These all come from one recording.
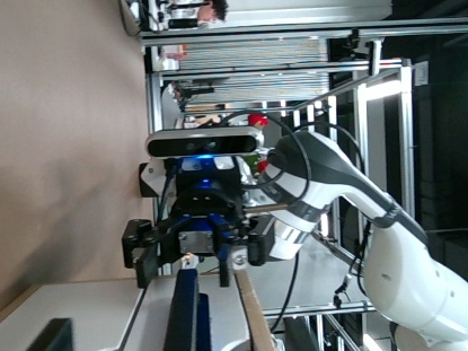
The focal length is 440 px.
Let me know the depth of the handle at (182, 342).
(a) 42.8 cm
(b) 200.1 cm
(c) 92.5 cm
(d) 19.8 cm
d
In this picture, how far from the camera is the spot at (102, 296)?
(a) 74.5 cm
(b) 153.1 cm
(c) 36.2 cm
c
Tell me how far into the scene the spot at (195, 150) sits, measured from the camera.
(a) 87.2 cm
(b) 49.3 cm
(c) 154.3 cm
b
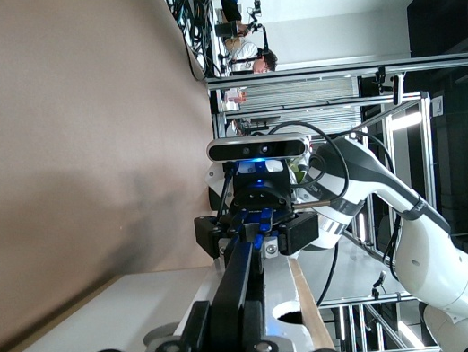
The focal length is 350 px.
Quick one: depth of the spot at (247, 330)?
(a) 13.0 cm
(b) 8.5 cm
a
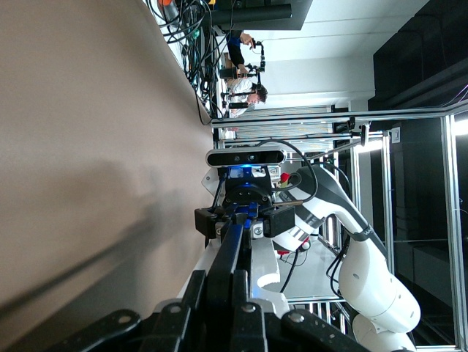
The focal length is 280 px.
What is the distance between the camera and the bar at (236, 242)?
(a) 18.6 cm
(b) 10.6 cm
a
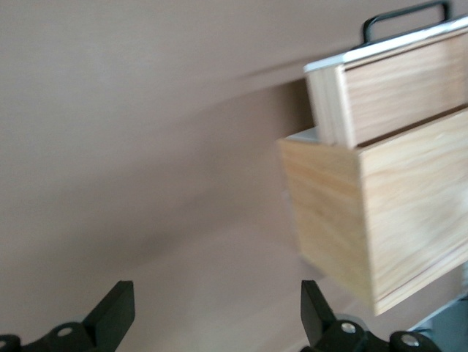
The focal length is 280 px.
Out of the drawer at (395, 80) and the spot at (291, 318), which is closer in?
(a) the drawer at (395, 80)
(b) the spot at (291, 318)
a
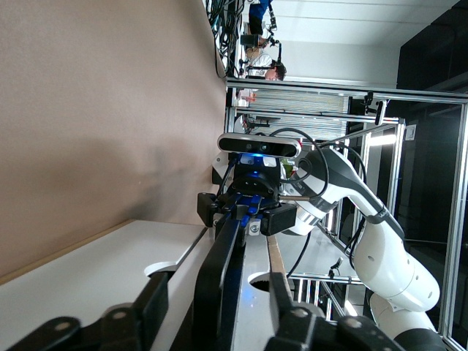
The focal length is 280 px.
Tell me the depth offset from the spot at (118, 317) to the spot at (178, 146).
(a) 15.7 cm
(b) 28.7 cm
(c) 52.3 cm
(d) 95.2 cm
c
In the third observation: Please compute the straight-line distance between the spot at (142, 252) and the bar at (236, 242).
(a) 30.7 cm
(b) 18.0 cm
a
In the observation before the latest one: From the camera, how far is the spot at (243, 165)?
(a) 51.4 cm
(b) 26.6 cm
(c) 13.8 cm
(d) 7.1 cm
a
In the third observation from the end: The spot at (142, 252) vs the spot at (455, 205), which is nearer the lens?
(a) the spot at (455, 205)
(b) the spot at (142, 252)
b
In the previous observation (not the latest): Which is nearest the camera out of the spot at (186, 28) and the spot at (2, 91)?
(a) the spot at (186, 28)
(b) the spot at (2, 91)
b
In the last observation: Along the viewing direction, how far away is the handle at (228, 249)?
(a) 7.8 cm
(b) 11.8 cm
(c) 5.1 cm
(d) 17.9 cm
d
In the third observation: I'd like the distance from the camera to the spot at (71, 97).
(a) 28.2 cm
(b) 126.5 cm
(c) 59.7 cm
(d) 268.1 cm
a
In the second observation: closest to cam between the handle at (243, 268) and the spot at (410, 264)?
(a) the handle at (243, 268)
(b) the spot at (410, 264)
a
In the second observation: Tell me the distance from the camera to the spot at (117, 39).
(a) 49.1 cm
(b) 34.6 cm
a
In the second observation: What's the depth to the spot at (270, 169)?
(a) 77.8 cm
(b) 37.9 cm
b
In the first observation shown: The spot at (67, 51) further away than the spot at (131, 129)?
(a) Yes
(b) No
b
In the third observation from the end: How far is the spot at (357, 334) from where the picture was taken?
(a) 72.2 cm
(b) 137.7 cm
a
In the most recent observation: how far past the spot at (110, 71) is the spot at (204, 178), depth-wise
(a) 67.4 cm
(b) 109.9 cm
a
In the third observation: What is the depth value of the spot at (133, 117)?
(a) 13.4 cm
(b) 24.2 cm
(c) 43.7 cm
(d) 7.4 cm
c
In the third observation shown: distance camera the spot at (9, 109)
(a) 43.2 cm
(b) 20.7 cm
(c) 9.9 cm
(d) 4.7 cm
b
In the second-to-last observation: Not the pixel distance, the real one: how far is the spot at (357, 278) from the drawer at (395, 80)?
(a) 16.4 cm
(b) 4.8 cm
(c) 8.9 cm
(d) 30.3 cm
d
